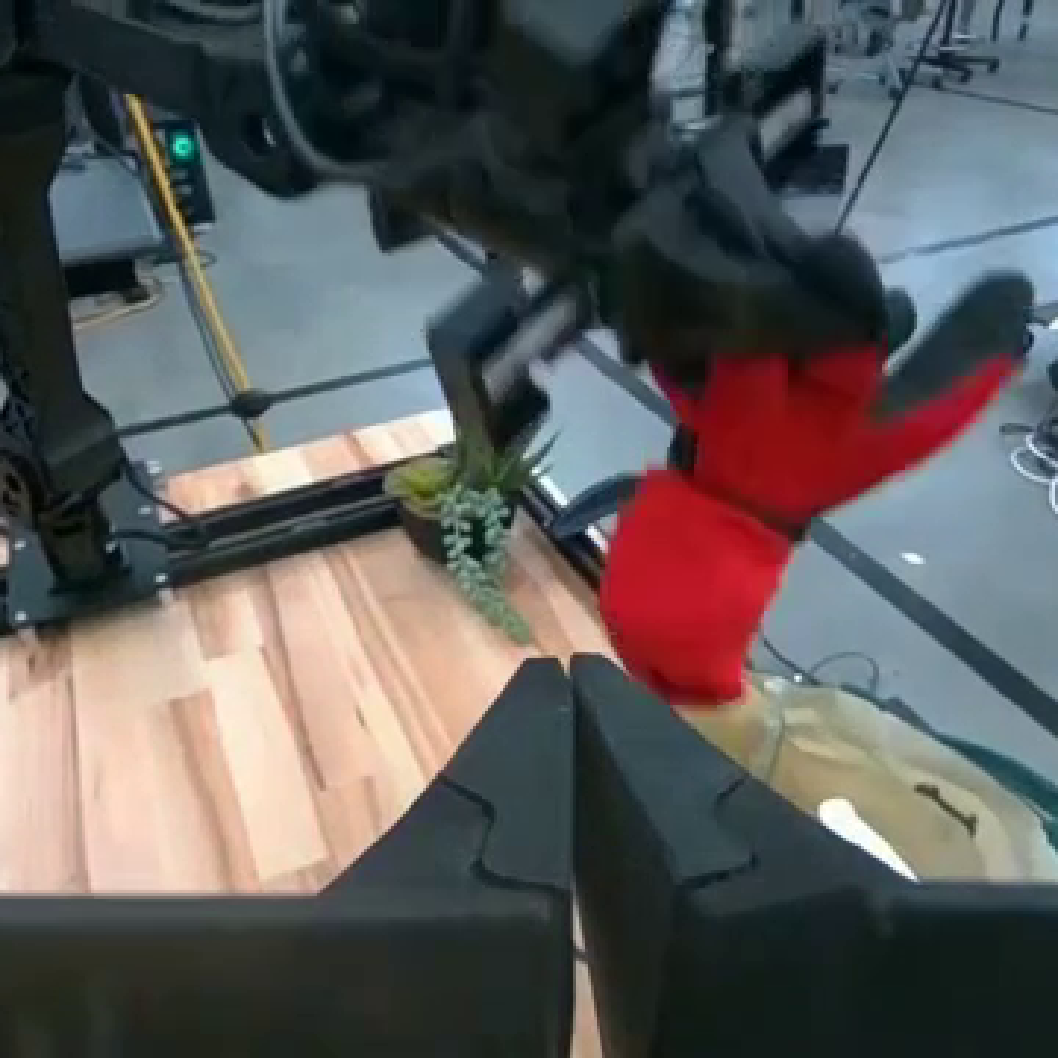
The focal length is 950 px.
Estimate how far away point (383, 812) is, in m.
0.581
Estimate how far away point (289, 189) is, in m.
0.391
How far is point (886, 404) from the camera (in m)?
0.311
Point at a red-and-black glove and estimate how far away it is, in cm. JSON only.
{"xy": [806, 430], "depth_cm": 31.6}
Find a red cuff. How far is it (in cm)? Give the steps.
Location: (695, 559)
Opposite edges: (610, 564), (762, 619)
Span in the image = √((762 - 610)² + (619 - 564)²) = 162 px
Physical span ≈ 5.7 cm
Depth = focal length × physical span / span in the image = 950 × 5.7 / 162 = 33.4 cm
